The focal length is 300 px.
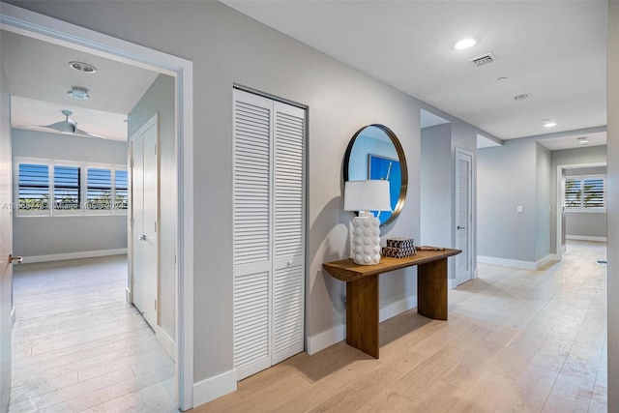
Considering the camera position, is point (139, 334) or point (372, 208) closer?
point (372, 208)

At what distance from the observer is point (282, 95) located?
7.34ft

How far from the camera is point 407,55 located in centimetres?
254

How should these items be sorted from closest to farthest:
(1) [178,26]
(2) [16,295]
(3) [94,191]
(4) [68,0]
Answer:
1. (4) [68,0]
2. (1) [178,26]
3. (2) [16,295]
4. (3) [94,191]

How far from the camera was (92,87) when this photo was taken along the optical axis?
2854mm

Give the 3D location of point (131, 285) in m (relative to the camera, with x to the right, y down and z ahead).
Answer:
(-2.18, 0.97, 3.61)

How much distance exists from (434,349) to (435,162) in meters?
2.82

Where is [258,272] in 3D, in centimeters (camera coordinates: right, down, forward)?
(-37, 48, 215)

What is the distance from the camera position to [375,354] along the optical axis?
2336mm

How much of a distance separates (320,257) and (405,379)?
1052 millimetres

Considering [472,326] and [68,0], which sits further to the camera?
[472,326]

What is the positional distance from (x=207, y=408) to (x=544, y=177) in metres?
7.05

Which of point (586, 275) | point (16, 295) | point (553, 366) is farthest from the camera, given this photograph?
point (586, 275)

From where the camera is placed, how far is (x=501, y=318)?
3.14m

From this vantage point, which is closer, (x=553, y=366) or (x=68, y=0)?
(x=68, y=0)

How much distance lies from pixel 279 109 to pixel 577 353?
121 inches

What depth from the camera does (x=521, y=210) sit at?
559cm

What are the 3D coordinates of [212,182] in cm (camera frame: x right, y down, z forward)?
(-61, -15, 185)

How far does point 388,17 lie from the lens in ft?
6.65

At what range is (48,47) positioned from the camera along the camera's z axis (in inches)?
84.4

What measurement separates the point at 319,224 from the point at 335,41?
1470mm

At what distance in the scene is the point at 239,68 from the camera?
199 cm

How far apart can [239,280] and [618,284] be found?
2096 mm
